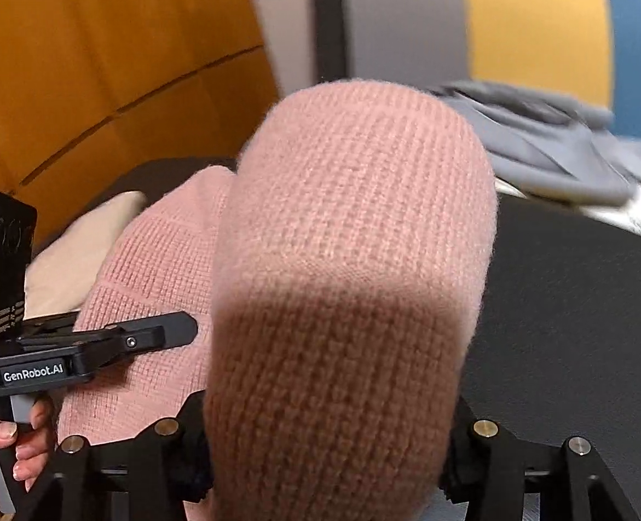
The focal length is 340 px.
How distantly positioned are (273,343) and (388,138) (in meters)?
0.060

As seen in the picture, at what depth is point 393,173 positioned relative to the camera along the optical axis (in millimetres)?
81

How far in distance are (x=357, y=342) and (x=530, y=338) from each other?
10.08 inches

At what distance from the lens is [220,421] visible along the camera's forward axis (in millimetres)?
71

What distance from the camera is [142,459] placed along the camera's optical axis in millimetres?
60

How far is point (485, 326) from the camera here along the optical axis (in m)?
0.270

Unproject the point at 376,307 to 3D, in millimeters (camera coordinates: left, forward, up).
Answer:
(-12, 71, -10)

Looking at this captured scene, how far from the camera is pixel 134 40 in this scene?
781mm

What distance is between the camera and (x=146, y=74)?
2.848 feet

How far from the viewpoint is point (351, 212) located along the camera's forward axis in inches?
3.03

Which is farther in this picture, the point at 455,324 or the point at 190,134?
the point at 190,134

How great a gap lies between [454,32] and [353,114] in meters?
0.949

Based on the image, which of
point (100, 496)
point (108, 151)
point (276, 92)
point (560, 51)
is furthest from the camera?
point (276, 92)

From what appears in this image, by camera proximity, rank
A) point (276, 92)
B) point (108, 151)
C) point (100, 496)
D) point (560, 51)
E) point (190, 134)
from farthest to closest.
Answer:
1. point (276, 92)
2. point (190, 134)
3. point (108, 151)
4. point (560, 51)
5. point (100, 496)

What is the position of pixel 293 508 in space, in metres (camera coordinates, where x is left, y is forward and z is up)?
(0.007, 0.064, -0.059)

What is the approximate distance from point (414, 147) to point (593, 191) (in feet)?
2.092

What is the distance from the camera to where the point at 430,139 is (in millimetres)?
87

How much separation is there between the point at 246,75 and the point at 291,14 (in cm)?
35.8

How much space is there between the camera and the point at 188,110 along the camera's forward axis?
3.473 ft

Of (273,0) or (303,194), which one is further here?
(273,0)

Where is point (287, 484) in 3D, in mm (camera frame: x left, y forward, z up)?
(8, 65, -51)

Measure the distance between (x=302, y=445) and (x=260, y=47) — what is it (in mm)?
1545
